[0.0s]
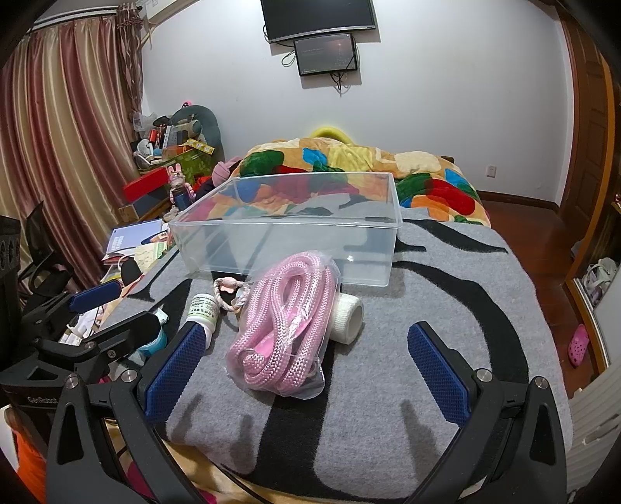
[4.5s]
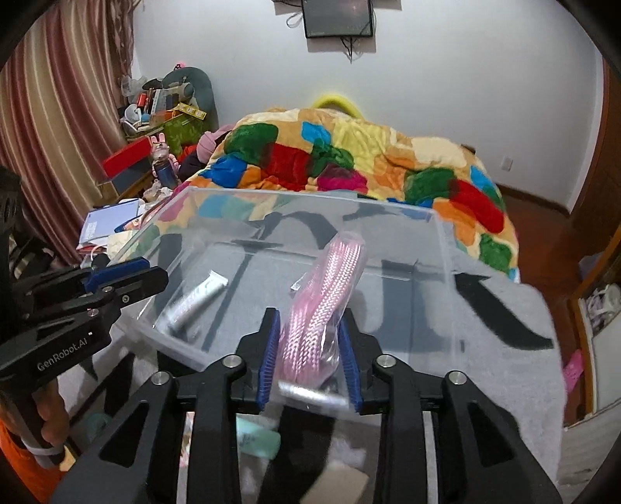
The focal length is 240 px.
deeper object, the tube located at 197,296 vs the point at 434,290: the tube located at 197,296
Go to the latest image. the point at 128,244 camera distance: 17.2 cm
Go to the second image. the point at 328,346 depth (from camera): 11.5 cm
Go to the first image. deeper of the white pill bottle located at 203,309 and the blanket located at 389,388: the white pill bottle
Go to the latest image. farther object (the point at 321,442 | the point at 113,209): the point at 113,209
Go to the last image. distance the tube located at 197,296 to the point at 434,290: 20.1 cm
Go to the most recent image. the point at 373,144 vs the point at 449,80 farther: the point at 449,80
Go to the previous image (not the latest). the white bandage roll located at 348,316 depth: 16.9 cm
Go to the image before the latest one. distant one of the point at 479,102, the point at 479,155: the point at 479,155
